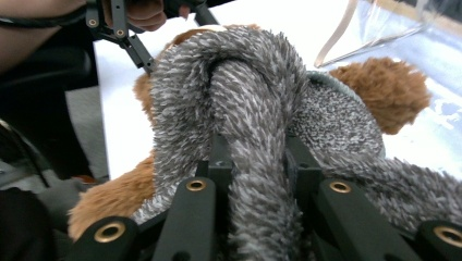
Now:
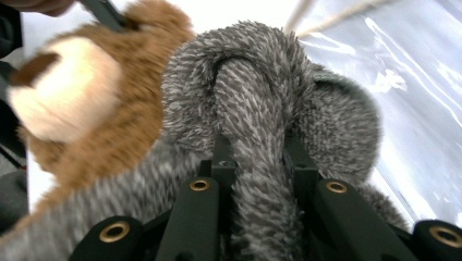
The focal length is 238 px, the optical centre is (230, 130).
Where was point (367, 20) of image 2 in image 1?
[381, 51]
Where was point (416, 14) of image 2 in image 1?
[418, 47]
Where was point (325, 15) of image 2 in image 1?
[346, 48]
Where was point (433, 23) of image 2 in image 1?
[433, 52]
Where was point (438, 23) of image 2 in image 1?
[437, 52]
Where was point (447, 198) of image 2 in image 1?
out of view
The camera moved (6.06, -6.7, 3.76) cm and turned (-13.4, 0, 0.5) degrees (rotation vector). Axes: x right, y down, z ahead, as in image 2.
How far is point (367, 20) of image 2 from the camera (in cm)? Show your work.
Same point in image 1: (381, 51)
Lens distortion: small
With the camera's turn undone = (381, 51) rotated by (13.4, 0, -0.5) degrees = (398, -19)
Disparity in y = -19 - 20 = -39 px
Pixels from centre = -19 - 130 = -149 px
Depth = (focal length * move down - pixels from centre * move ahead) / disparity = (238 * (-6.7) - (-149) * 3.76) / (-39) = (-1594.6 - (-560.24)) / (-39) = -1034.36 / (-39) = 26.5 cm
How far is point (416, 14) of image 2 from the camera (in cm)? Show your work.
Same point in image 1: (418, 47)
Lens distortion: small
With the camera's turn undone = (418, 47) rotated by (13.4, 0, -0.5) degrees = (440, -24)
Disparity in y = -24 - 14 = -38 px
Pixels from centre = -24 - 130 = -154 px
Depth = (focal length * move down - pixels from centre * move ahead) / disparity = (238 * (-6.7) - (-154) * 3.76) / (-38) = (-1594.6 - (-579.04)) / (-38) = -1015.56 / (-38) = 26.7 cm
